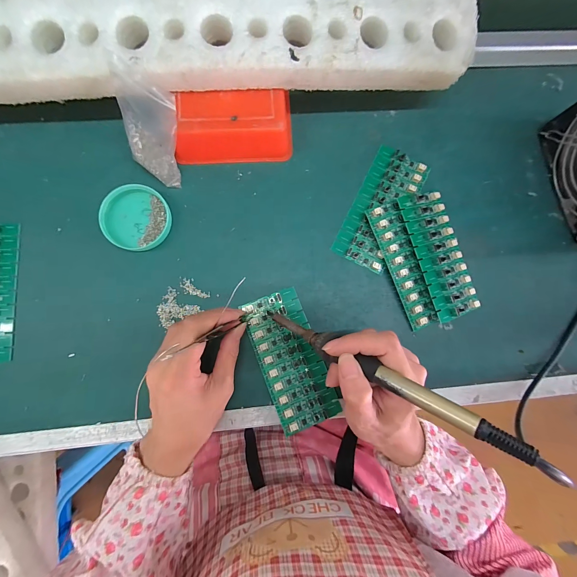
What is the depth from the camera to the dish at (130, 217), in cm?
28.0
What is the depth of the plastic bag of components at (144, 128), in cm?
25.2
